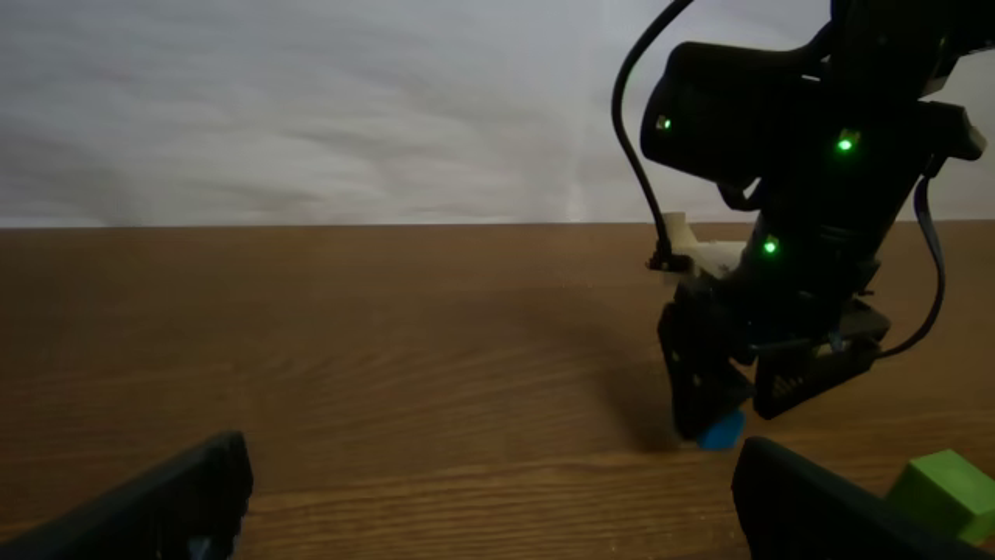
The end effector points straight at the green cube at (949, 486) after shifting 19.6 centimetres right and 10.3 centimetres down.
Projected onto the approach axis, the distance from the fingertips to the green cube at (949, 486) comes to 9.7 centimetres.
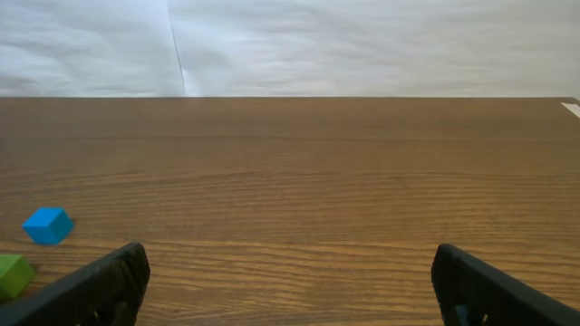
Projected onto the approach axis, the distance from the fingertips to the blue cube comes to 15.4 centimetres.
